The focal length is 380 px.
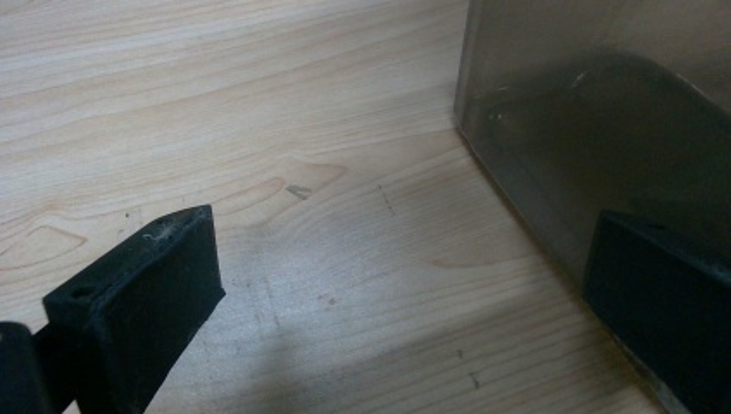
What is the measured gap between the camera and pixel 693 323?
0.062 meters

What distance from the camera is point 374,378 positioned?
113 mm

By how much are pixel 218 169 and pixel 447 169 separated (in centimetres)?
9.4

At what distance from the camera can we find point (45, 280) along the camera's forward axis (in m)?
0.128

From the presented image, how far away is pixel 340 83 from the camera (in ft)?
0.591

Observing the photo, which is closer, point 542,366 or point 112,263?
point 112,263

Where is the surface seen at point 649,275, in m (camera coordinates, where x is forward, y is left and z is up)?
(0.069, -0.053, -0.013)

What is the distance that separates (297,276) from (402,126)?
3.18 inches

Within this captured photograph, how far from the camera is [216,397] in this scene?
0.110m

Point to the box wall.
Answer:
(604, 104)

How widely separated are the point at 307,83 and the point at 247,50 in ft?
0.135

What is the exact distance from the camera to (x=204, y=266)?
0.257 ft

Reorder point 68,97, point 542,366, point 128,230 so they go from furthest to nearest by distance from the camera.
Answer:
point 68,97 > point 128,230 > point 542,366

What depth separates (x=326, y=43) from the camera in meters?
0.196

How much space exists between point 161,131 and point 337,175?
81 millimetres

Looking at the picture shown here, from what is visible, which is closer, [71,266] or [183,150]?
[71,266]

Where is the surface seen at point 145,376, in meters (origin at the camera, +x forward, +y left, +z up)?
(0.062, 0.037, -0.028)

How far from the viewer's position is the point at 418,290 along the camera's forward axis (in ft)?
0.418
